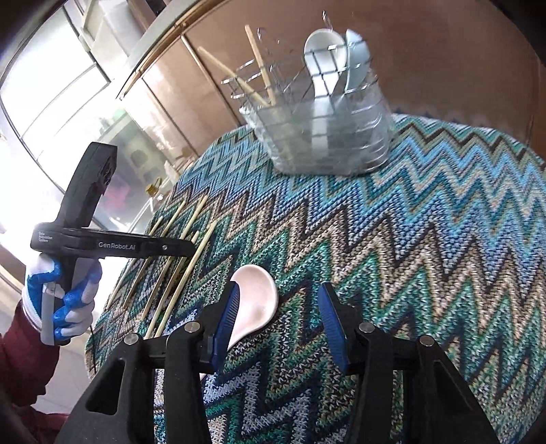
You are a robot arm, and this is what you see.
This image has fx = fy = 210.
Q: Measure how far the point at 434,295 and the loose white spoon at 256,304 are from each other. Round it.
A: 13 centimetres or so.
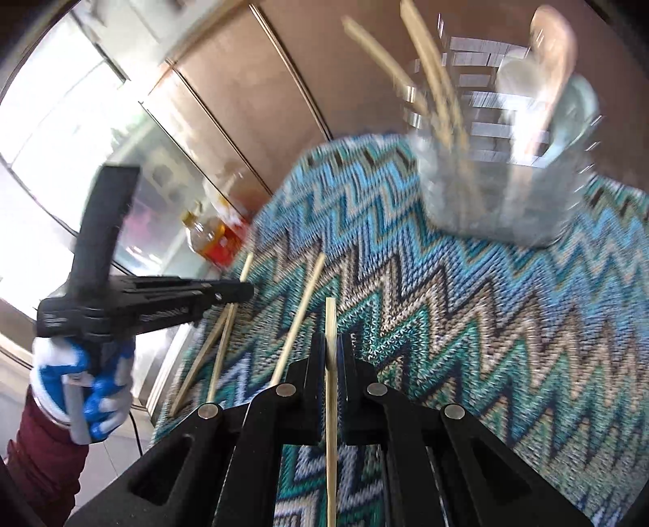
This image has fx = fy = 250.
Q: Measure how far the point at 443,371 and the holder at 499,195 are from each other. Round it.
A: 12 centimetres or so.
